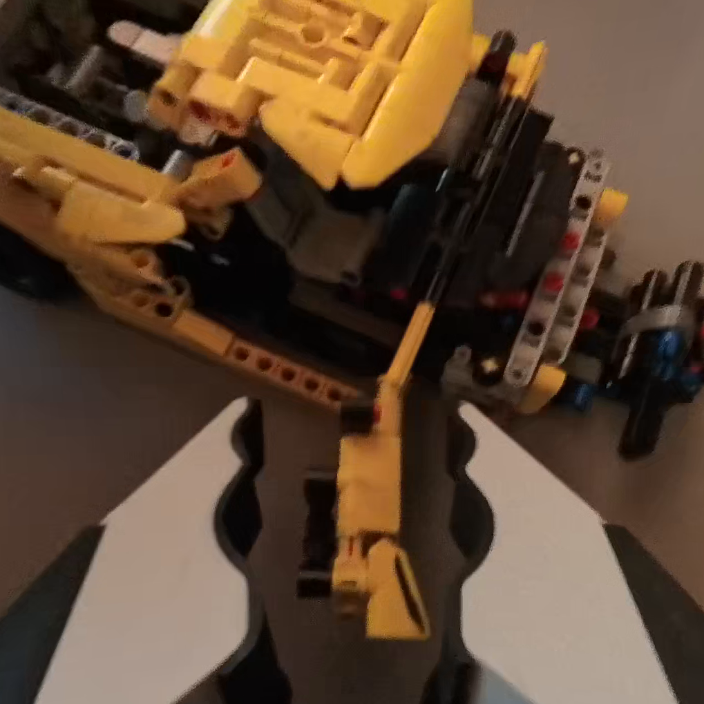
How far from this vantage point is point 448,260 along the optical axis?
15.3 centimetres

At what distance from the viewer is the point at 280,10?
154 mm

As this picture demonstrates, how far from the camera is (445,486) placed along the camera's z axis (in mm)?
172

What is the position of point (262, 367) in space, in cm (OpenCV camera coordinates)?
(-2.8, 0.7, 18.0)

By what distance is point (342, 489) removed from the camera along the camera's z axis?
0.428ft

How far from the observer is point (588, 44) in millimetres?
254

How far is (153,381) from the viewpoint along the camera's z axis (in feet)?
0.605

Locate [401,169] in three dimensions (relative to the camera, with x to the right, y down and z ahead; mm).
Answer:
(14, -47, 166)

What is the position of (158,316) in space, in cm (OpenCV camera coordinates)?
(-5.8, -0.8, 17.5)

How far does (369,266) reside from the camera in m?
0.157

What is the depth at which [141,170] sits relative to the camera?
0.152 m

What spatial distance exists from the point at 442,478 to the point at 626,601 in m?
0.102

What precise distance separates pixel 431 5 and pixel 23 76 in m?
0.119

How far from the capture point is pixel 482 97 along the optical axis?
0.172 meters
